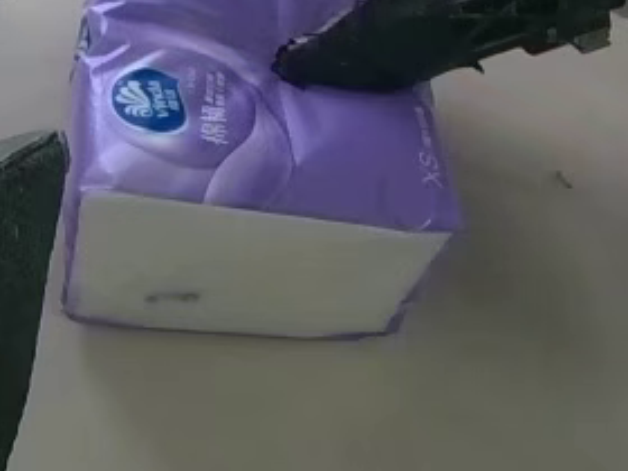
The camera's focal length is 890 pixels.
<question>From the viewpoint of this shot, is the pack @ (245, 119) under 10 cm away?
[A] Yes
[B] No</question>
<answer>B</answer>
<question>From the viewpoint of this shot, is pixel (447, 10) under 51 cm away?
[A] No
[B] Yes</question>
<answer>B</answer>
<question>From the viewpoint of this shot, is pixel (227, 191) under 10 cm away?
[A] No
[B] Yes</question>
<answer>A</answer>
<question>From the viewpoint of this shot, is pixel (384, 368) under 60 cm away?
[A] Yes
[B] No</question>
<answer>A</answer>
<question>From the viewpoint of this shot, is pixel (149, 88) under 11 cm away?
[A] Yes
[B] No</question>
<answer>B</answer>
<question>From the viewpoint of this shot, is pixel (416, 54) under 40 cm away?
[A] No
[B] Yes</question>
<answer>B</answer>
